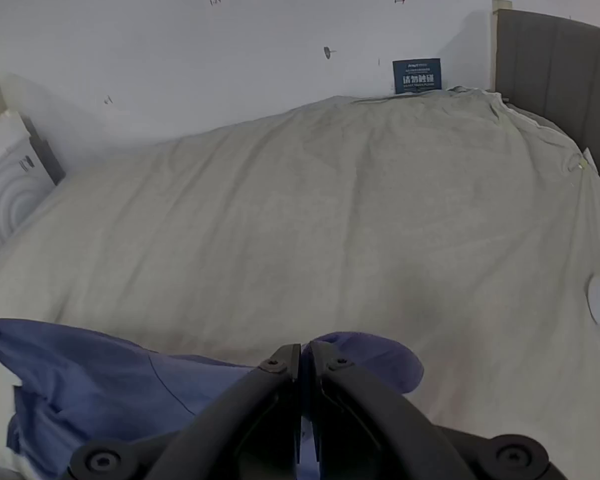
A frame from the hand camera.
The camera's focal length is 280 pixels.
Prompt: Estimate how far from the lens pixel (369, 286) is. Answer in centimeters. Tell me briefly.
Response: Pixel (369, 286) is at a depth of 35.3 centimeters.

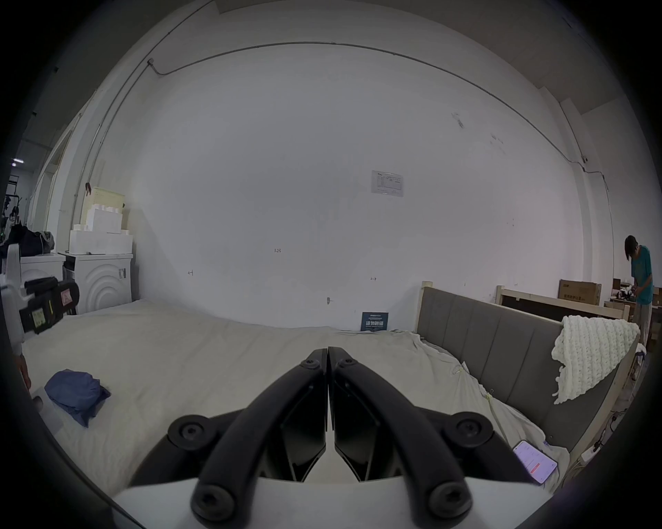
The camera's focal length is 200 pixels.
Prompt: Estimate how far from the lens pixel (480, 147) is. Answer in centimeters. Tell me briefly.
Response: Pixel (480, 147) is at a depth of 122.2 centimeters.

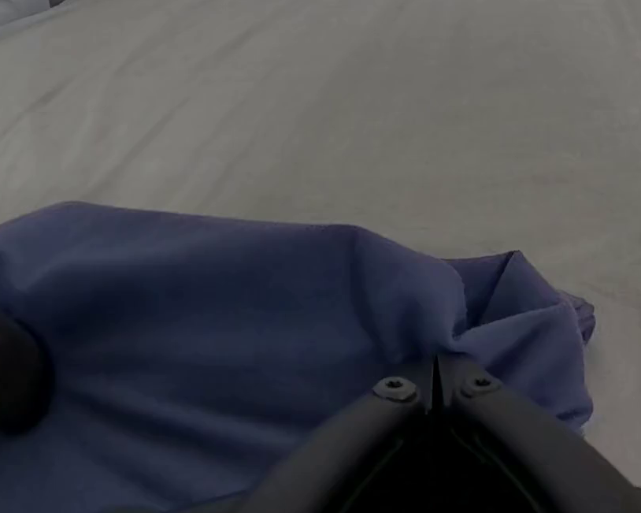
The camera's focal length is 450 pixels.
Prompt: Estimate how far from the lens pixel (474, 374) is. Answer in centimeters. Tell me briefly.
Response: Pixel (474, 374) is at a depth of 9.3 centimeters.

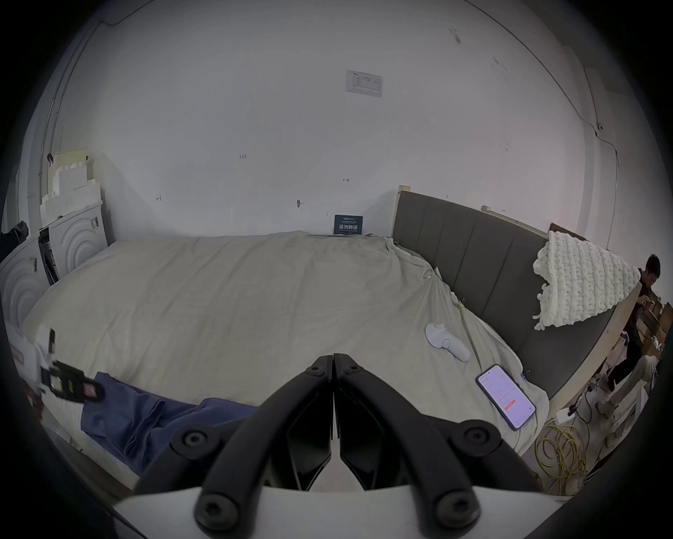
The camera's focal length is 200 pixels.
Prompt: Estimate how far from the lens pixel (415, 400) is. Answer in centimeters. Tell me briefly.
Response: Pixel (415, 400) is at a depth of 30.2 centimeters.

